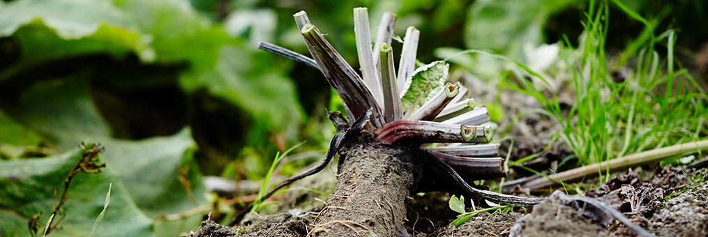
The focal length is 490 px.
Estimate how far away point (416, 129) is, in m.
0.33
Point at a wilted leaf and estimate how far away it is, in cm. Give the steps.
Pixel: (424, 85)
Edges: (403, 109), (443, 61)
Apparent span = √((443 − 403)² + (109 − 61)²) = 62 px
True span ≈ 4.6 cm
Depth = focal length × true span / apparent span = 490 × 4.6 / 62 = 36.4 cm
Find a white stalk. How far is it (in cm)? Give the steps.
Pixel: (342, 77)
Edges: (303, 26), (380, 127)
Apparent span = √((380 − 303)² + (127 − 26)²) = 127 px
True span ≈ 8.7 cm
Depth = focal length × true span / apparent span = 490 × 8.7 / 127 = 33.6 cm
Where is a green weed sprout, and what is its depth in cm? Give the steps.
Pixel: (268, 177)
Edges: (251, 210), (302, 141)
Apparent span = √((302 − 251)² + (210 − 141)²) = 86 px
True span ≈ 7.1 cm
Depth = focal length × true span / apparent span = 490 × 7.1 / 86 = 40.5 cm
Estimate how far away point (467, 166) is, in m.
0.36
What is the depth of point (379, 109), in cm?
35.1
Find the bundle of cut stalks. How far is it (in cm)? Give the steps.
Pixel: (404, 97)
Edges: (295, 18), (506, 169)
Apparent span = √((506 − 295)² + (169 − 18)²) = 259 px
True span ≈ 18.4 cm
Depth = focal length × true span / apparent span = 490 × 18.4 / 259 = 34.8 cm
